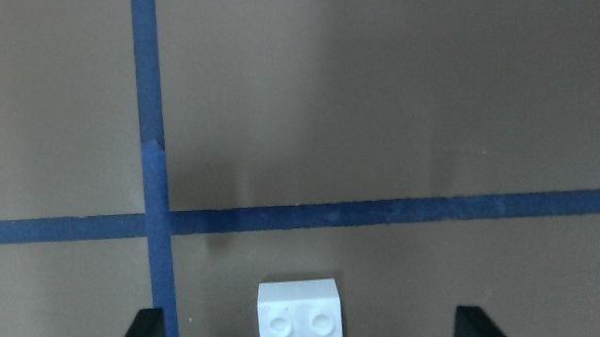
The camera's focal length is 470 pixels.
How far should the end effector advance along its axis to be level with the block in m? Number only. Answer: 0.022
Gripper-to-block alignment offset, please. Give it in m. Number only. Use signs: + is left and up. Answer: [0.003, -0.015]
